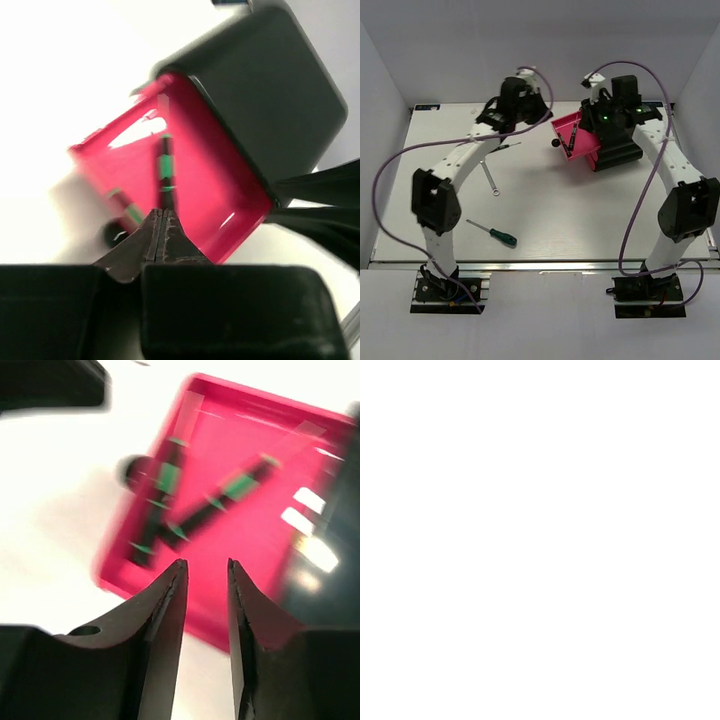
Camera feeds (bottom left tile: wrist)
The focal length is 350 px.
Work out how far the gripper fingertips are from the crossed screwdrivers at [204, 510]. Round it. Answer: The gap is 4 in.
